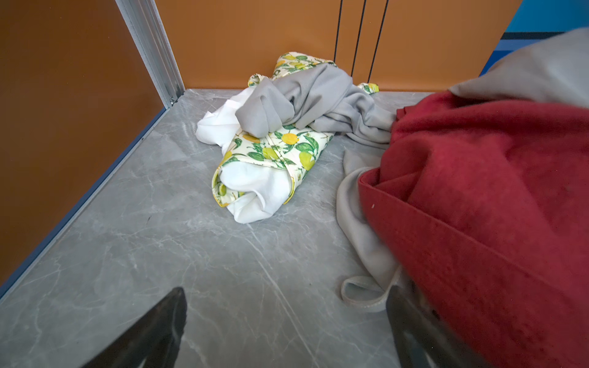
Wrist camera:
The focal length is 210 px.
1. So how far away from us is point (154, 95) in this picture (millimetres)?
The z-distance from the camera to point (154, 95) is 419 millimetres.
2. What is the depth value of point (218, 351) (millimetres)?
Point (218, 351) is at a depth of 142 millimetres.
3. Depth estimate for point (348, 160), please. Report lengths in millimetres.
The camera sees point (348, 160) at a depth of 248 millimetres.
4. What's the z-distance of point (103, 65) from the camera (millimetres)?
Relative to the camera, point (103, 65) sits at a depth of 311 millimetres.
5. What's the depth of point (529, 13) in this frame (millimetres)?
From the lens, point (529, 13) is about 328 millimetres away.
6. Estimate the real-world distance between point (103, 65) and point (136, 112). Report lengths in millimetres.
The distance of point (103, 65) from point (136, 112) is about 81 millimetres.
7. Compute the depth of point (136, 112) in camera coordinates. Report lengths in millimetres.
The depth of point (136, 112) is 378 millimetres.
